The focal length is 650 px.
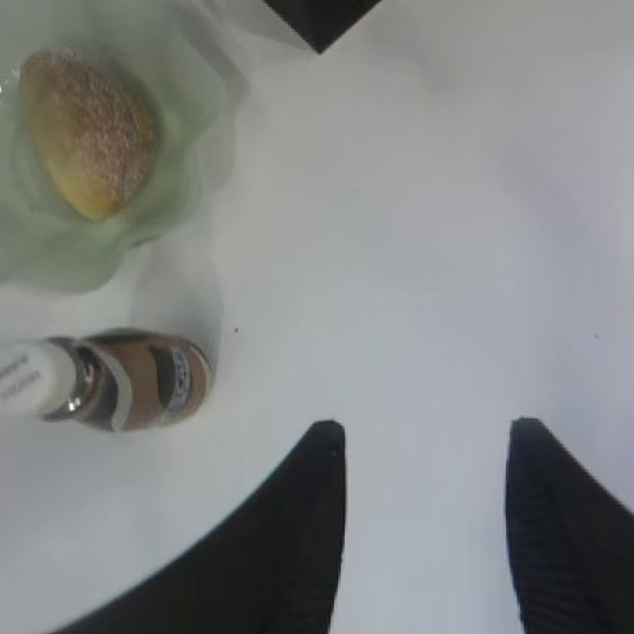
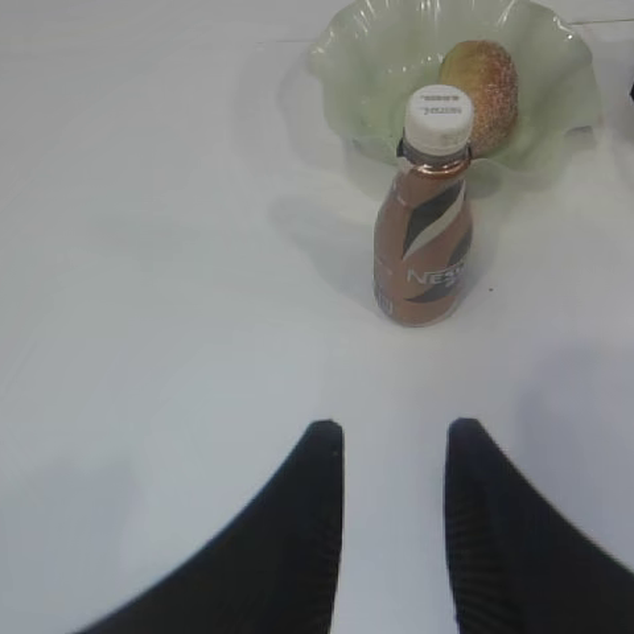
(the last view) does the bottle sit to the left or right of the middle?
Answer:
right
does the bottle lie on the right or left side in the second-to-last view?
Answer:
left
